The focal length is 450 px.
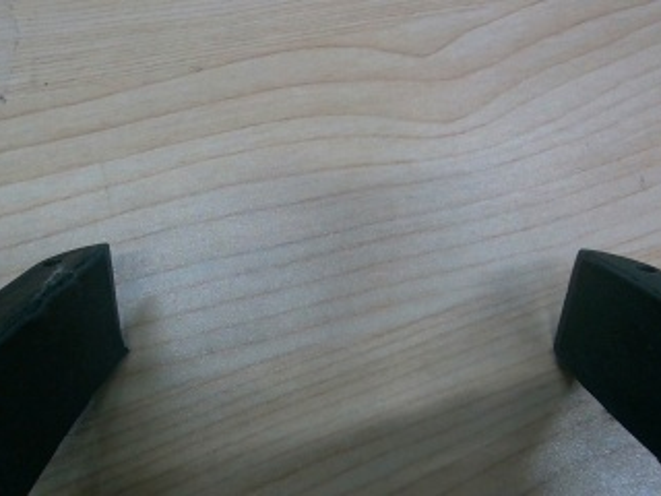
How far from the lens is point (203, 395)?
0.300 ft

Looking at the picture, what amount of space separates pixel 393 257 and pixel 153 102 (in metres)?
0.078

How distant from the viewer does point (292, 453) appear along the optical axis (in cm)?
8.8

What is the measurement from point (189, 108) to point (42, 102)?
4.2cm

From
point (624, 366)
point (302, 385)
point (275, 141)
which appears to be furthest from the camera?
point (275, 141)

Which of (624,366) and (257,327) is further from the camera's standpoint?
(257,327)

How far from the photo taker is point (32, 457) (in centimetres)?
5.7

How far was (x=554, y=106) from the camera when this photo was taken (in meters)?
0.129

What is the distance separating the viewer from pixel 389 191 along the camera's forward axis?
0.376 ft

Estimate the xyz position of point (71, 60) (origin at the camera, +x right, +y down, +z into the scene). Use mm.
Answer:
(-76, -55, 126)

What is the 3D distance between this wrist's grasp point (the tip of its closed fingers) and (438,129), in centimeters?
5.0

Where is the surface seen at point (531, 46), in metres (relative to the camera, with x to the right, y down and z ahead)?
(0.060, -0.060, 0.139)

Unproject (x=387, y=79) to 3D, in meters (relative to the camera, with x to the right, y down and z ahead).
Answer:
(0.016, -0.048, 0.130)

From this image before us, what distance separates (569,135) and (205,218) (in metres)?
0.099

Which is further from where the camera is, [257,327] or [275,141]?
[275,141]

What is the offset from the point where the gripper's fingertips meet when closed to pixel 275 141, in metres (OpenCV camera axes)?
(-0.015, -0.036, 0.005)

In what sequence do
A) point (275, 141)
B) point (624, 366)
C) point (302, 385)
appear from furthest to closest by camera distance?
point (275, 141)
point (302, 385)
point (624, 366)

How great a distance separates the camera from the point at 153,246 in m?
0.104

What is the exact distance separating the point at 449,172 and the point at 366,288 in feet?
0.128

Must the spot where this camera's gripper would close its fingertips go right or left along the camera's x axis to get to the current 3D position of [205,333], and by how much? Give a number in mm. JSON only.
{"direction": "left", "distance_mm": 28}

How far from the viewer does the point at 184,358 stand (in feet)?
0.309

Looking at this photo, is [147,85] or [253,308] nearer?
[253,308]

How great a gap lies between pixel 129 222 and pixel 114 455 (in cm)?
5.2

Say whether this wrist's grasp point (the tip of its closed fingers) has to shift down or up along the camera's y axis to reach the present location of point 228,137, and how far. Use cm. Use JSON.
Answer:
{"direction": "up", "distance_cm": 3.7}

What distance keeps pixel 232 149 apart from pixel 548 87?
91 millimetres

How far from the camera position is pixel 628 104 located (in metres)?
0.131

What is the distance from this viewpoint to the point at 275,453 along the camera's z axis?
8.8 centimetres
